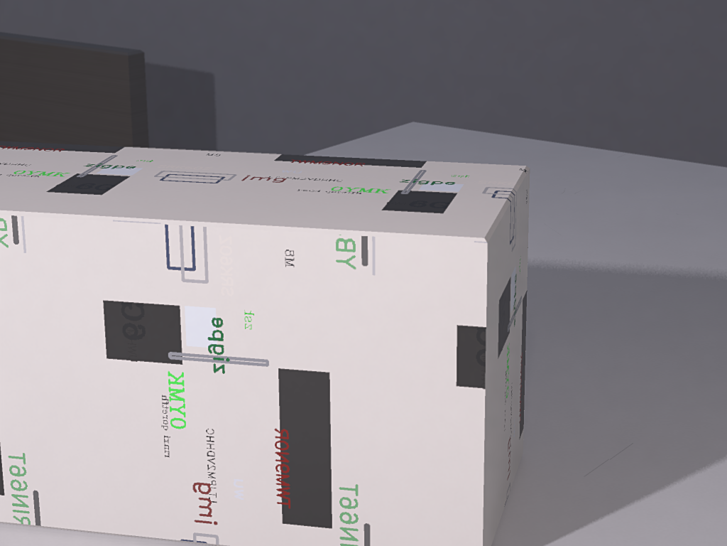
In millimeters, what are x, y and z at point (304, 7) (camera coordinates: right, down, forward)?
(-114, -517, 3079)

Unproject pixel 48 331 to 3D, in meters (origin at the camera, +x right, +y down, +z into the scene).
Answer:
(-0.070, 0.013, 0.352)

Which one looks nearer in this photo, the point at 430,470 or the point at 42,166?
the point at 430,470

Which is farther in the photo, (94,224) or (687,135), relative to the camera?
(687,135)

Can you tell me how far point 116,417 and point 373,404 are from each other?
6.0 centimetres

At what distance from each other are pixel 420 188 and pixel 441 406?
54 mm

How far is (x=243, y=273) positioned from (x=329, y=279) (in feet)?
0.062

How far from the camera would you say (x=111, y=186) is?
1.200ft

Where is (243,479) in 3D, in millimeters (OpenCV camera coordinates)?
(-27, 46, 352)

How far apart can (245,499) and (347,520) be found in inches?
0.93

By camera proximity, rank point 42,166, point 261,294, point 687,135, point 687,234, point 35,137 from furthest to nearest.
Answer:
1. point 687,135
2. point 35,137
3. point 687,234
4. point 42,166
5. point 261,294

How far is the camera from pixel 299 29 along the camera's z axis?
309.3 centimetres

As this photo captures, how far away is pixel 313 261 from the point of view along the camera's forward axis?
1.090 ft

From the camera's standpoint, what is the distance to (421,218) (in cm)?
33.7

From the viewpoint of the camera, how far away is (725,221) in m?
0.614

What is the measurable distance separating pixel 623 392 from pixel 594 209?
0.196 metres

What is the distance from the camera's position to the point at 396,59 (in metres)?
3.087

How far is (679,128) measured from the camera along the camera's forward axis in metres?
3.057

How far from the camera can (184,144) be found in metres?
3.194

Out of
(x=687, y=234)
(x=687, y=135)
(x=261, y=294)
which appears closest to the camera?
(x=261, y=294)

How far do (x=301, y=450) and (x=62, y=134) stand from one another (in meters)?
2.308

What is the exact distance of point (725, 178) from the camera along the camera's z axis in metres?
0.679
